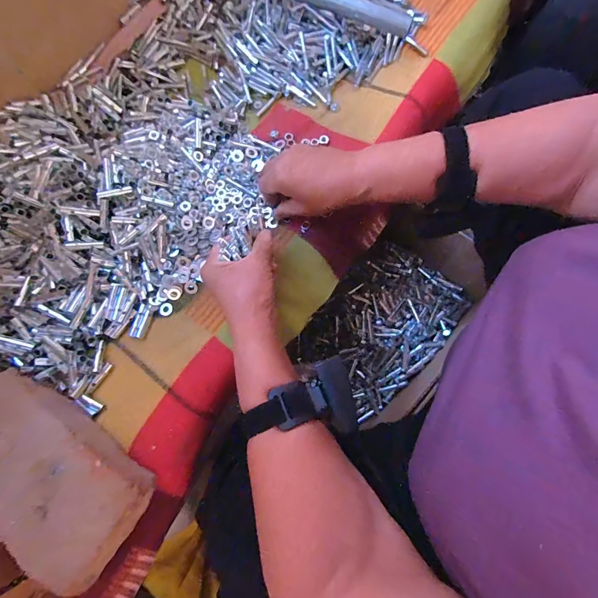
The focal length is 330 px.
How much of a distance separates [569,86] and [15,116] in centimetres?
78.7

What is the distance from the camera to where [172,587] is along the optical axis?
487 mm

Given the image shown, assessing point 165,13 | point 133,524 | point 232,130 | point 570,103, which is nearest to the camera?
point 570,103

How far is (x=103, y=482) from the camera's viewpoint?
0.33m

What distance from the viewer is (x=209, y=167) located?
1.517 ft

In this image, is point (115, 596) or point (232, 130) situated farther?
point (232, 130)

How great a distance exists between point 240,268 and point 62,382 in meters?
0.28

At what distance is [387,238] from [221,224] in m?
0.36

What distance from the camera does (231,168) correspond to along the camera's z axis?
0.46m

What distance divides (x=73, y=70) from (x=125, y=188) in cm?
22.8

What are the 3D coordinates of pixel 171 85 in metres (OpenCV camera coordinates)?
(-0.203, -0.341, 0.524)

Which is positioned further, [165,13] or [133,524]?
[165,13]

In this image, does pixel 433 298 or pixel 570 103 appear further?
pixel 433 298

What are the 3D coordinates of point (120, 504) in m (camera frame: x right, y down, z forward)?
(-0.174, 0.200, 0.319)

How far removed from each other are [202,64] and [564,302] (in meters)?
0.60

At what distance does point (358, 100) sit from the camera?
479mm

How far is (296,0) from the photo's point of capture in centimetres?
48.5

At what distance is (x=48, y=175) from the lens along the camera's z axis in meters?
0.43

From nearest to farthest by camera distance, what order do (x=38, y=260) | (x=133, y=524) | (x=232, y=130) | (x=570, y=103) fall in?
(x=570, y=103) < (x=133, y=524) < (x=38, y=260) < (x=232, y=130)

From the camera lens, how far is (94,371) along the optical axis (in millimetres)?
393

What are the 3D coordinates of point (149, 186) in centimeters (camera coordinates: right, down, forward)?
(-20.4, -15.4, 44.7)

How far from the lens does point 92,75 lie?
0.51 m

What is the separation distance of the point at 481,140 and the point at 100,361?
0.48 m
